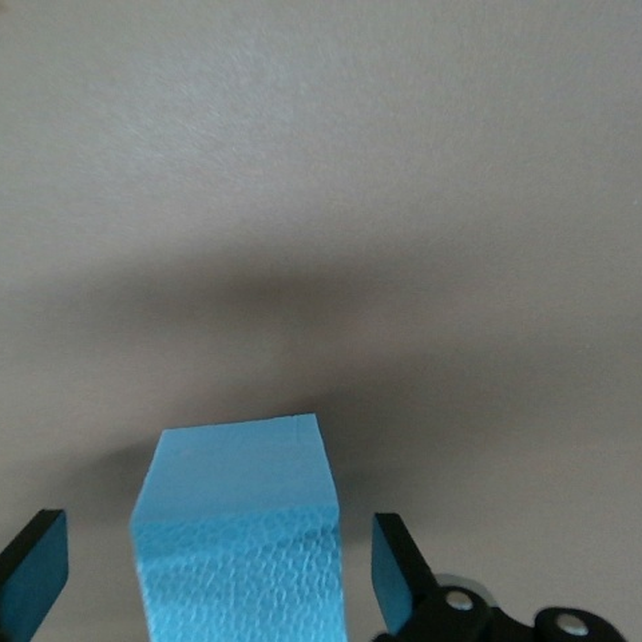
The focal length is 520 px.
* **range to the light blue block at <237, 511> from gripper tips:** 41 mm
